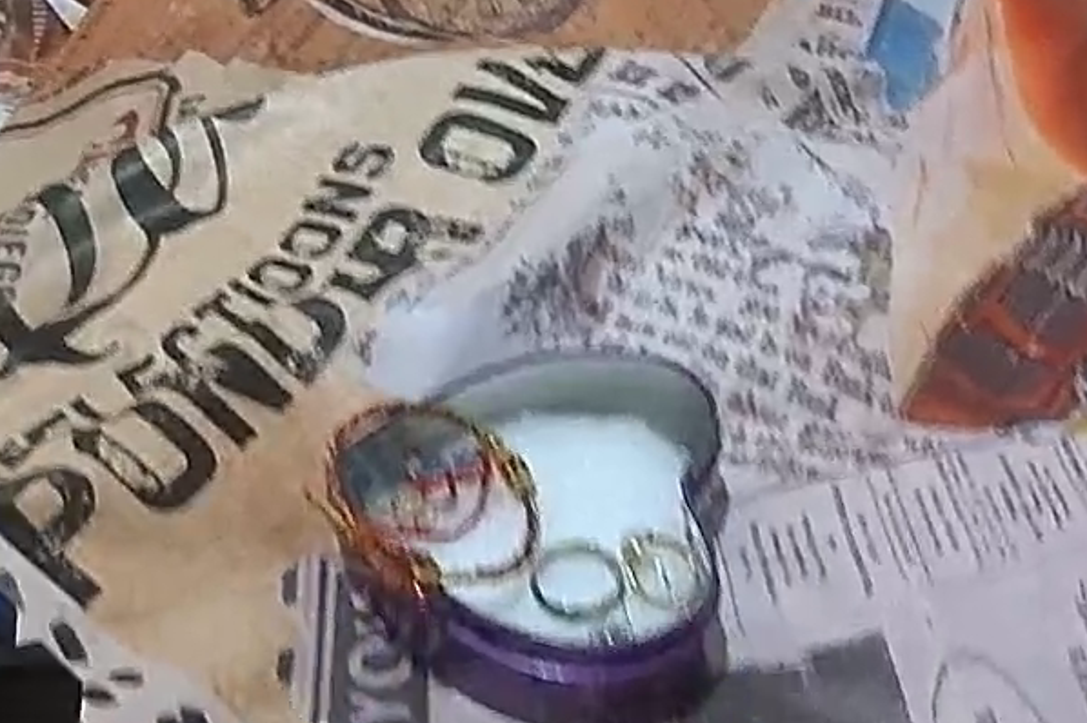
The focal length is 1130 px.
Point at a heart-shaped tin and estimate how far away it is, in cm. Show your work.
Pixel: (569, 540)
Edge pixels: (340, 544), (717, 544)
Apparent size = 717 − 340 = 377 px
Actual size ≈ 8.9 cm
Distance from the camera = focal length × actual size / apparent size = 1130 × 8.9 / 377 = 26.7 cm
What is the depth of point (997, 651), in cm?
26.0
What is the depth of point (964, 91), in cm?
53.7
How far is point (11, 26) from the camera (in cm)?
92.3
